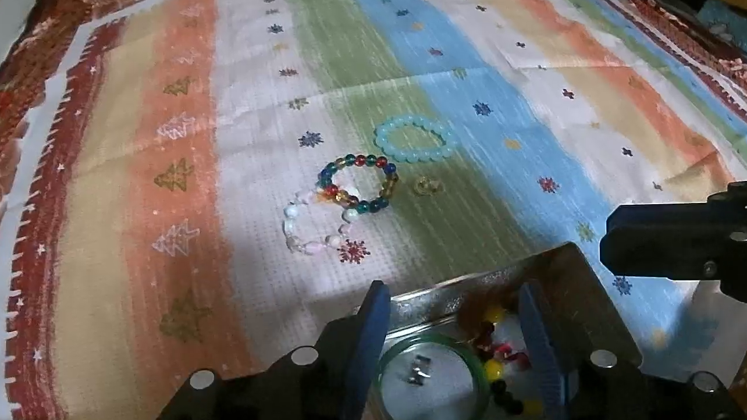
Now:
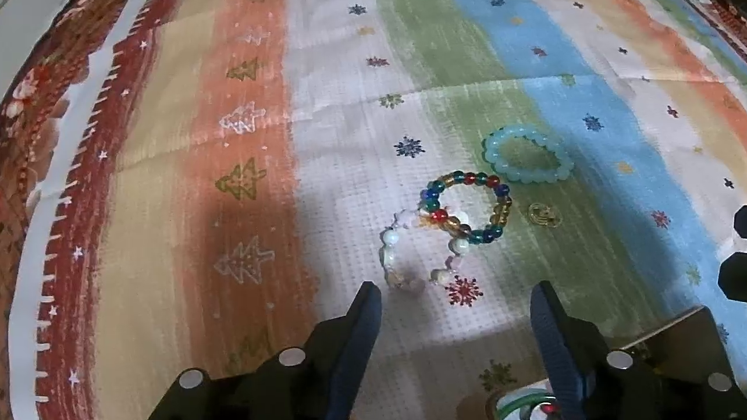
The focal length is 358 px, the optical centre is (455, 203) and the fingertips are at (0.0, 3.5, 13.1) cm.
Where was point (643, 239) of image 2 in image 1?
[529, 203]
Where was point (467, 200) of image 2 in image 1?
[358, 179]
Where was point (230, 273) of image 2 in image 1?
[165, 249]
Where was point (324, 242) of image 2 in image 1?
[238, 218]
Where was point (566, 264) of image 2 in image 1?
[451, 226]
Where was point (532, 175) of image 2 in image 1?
[417, 154]
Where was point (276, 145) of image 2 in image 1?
[203, 146]
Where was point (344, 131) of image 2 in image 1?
[258, 130]
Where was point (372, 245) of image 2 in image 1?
[277, 218]
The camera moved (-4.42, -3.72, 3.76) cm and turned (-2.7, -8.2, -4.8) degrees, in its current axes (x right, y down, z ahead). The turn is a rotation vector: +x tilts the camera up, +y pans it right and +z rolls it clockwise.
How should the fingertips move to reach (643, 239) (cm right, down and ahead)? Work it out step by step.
In image 1: (529, 203)
Lens distortion: too large to triangulate
Estimated depth ~ 26.5 cm
Right of the camera ~ 15.6 cm
Down from the camera ~ 3.0 cm
From the fingertips = (right, down, depth) - fingertips = (15.6, 3.0, 26.5) - (0.0, 3.5, 13.1) = (15.6, -0.5, 13.4) cm
Would closing now pinch that exact spot? no
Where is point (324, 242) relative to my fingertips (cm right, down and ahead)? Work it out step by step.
In image 1: (238, 218)
Lens distortion: significant, but it mostly cancels in the depth
Corrected for the turn = (238, 218) rotated by (2.7, 8.2, 4.8) degrees = (303, 186)
Parallax in y = 186 - 242 = -56 px
Pixels from centre = 186 - 203 = -17 px
Depth = (focal length * move down - pixels from centre * move ahead) / parallax = (358 * (-3.72) - (-17) * 3.76) / (-56) = (-1331.76 - (-63.92)) / (-56) = -1267.84 / (-56) = 22.6 cm
Right of the camera ~ -8.7 cm
Down from the camera ~ 2.6 cm
From the fingertips = (right, down, depth) - fingertips = (-8.7, 2.6, 22.6) - (0.0, 3.5, 13.1) = (-8.7, -0.9, 9.5) cm
Would closing now pinch that exact spot? no
